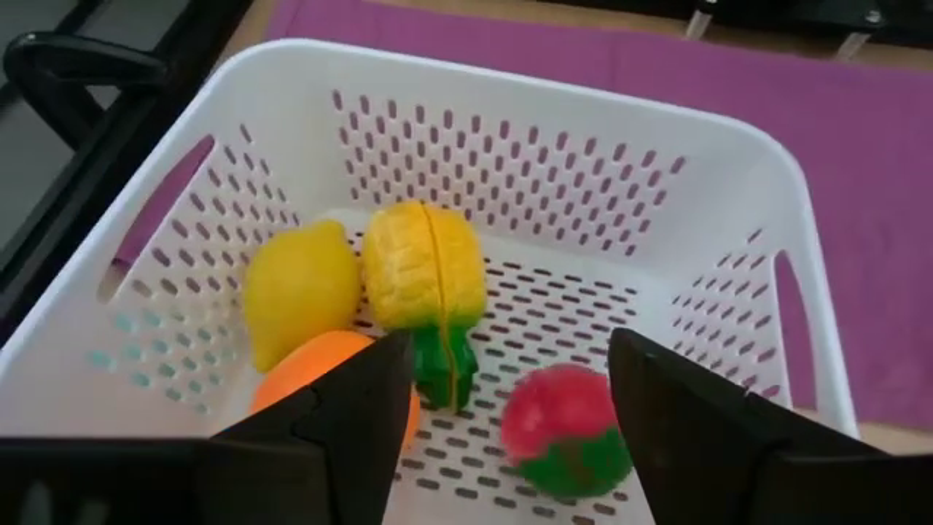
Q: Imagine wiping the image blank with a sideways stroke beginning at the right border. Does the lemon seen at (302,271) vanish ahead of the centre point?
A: No.
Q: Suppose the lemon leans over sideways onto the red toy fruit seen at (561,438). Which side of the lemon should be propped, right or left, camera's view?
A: Right.
